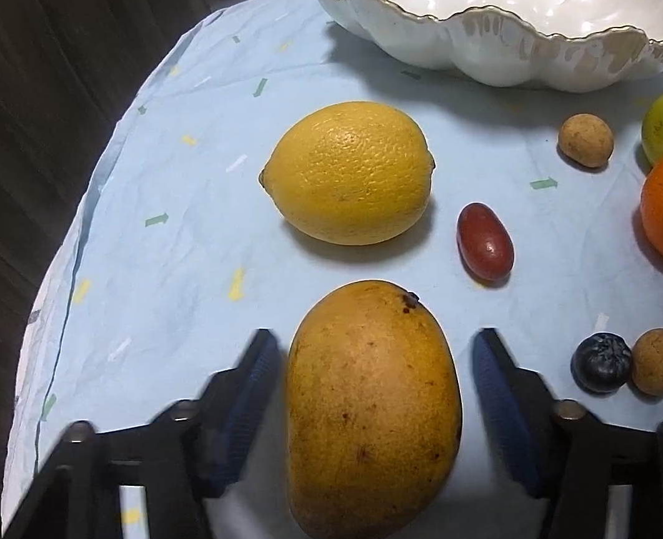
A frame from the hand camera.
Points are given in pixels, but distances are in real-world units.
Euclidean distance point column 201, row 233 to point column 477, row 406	5.4in.
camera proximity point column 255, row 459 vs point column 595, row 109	Point column 255, row 459.
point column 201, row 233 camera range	6.8in.
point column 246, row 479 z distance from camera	4.4in.
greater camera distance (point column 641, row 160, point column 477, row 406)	Point column 641, row 160.
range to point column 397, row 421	3.4in.
